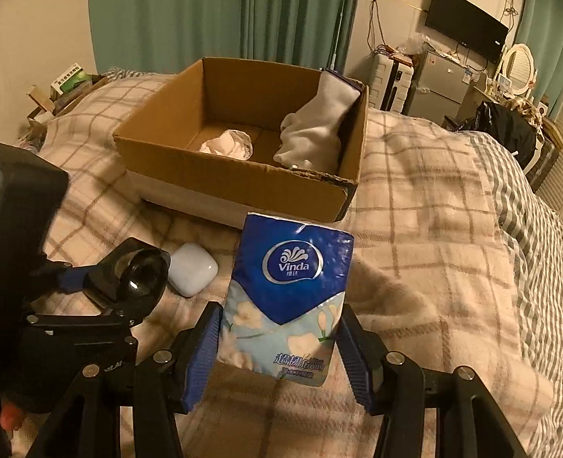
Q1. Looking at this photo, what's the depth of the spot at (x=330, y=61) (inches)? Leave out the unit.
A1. 73.0

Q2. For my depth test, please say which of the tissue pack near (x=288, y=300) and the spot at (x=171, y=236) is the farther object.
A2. spot at (x=171, y=236)

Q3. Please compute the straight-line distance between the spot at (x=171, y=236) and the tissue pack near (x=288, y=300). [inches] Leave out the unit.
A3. 8.1

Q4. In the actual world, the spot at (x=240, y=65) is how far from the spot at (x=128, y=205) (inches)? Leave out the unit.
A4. 8.7

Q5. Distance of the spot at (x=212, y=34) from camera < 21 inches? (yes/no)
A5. no

